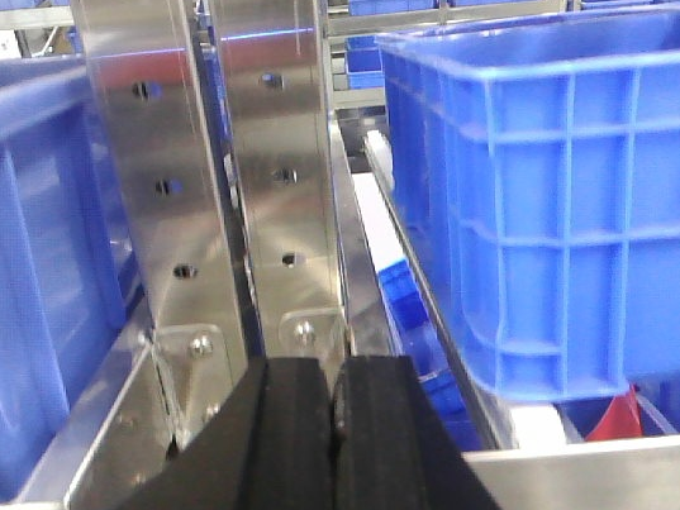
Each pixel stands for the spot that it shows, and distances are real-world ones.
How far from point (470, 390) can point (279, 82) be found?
0.637 feet

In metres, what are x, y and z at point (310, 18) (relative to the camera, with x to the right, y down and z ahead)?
(-0.013, -0.110, 0.284)

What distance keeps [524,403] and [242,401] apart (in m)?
0.257

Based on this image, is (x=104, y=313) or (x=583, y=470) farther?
(x=104, y=313)

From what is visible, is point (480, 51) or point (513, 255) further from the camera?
point (480, 51)

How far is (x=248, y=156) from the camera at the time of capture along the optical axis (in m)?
0.316

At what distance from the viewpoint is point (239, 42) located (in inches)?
11.29

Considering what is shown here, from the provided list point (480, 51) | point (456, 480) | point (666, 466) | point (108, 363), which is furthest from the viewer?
point (480, 51)

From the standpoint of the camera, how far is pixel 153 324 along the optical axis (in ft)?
1.200

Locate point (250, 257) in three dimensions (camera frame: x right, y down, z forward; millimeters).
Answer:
(-50, 1, 347)

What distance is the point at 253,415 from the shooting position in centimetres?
9.3

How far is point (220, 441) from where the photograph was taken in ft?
0.285

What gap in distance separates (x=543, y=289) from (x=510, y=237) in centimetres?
3.2

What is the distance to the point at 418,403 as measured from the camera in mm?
97

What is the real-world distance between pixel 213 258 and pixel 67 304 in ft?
0.260

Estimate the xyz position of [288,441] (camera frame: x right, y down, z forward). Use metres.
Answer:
(-0.007, 0.026, 0.089)

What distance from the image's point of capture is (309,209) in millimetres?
333

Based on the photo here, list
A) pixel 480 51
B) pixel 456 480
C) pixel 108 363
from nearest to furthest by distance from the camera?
pixel 456 480 < pixel 108 363 < pixel 480 51

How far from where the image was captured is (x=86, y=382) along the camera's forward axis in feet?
1.115

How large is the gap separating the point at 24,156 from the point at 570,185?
250mm

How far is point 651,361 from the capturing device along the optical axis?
0.326 m

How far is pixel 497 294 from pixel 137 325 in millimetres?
215

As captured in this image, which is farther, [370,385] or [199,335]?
[199,335]
